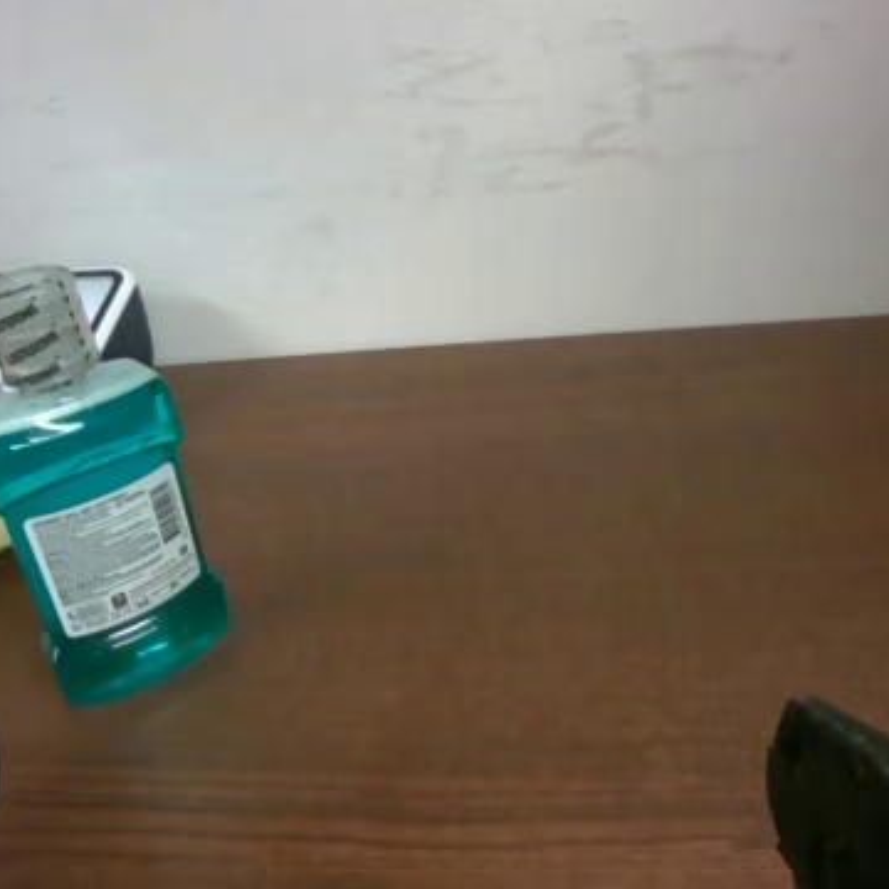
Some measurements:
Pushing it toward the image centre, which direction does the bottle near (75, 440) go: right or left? Right
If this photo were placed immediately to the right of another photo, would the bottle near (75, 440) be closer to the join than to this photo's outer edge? Yes
